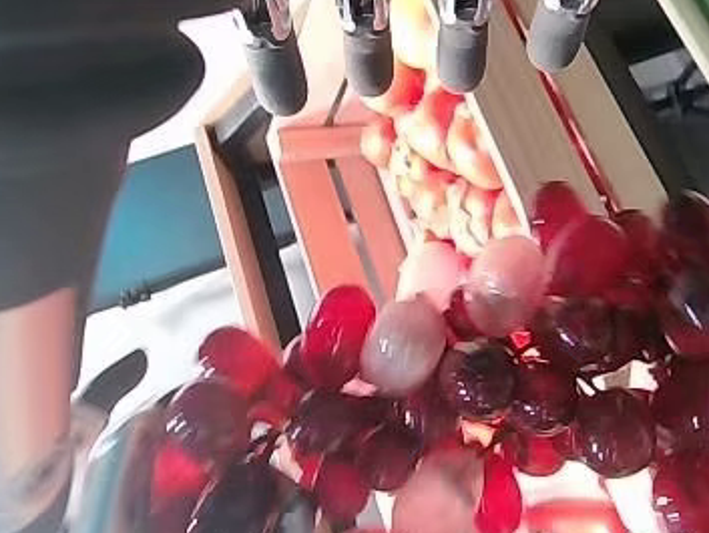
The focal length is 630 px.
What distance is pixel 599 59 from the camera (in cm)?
45.0

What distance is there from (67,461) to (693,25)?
47.0 cm

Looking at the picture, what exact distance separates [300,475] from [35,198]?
11.0 centimetres

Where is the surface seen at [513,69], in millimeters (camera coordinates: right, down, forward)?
(106, -134, 419)

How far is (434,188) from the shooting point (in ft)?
2.118

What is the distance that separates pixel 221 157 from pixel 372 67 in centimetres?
70.0

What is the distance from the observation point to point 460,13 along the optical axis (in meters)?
0.160

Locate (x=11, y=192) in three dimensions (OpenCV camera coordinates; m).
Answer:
(-0.027, -0.006, 0.053)

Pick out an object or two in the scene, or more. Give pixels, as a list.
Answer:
- grapes (615, 431)

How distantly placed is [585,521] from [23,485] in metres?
0.552

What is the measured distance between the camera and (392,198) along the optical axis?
78.0 cm

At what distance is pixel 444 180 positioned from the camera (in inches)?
24.91

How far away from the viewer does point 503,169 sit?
14.93 inches

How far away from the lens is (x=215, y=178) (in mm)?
817

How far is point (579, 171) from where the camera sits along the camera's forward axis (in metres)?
0.394
